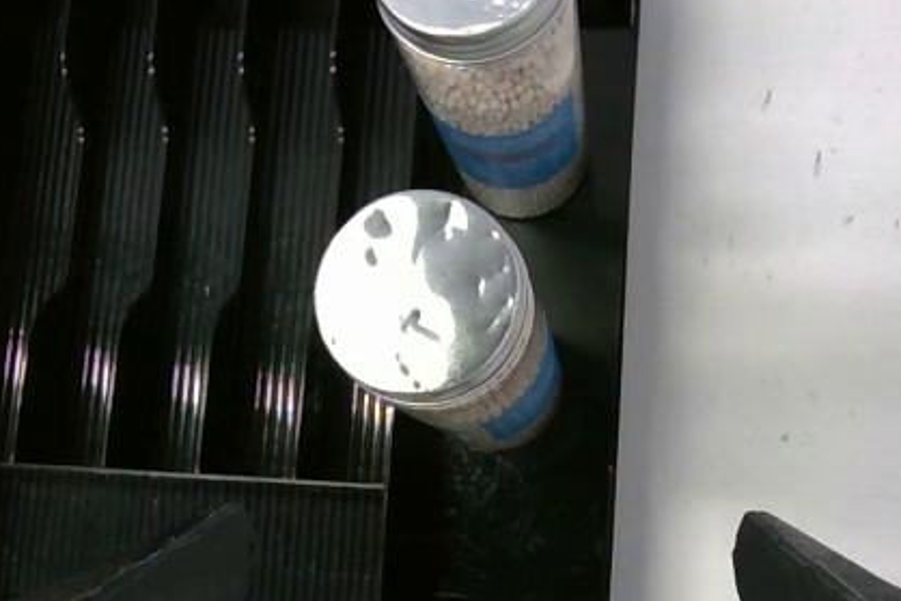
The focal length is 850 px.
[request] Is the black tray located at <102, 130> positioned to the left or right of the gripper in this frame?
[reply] I'm going with left.
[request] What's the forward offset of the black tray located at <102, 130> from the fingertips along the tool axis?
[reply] That'd be 27.7 cm.
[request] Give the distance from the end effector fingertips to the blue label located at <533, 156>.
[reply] Looks like 20.3 cm.
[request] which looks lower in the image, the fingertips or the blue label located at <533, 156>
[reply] The fingertips are lower in the image.
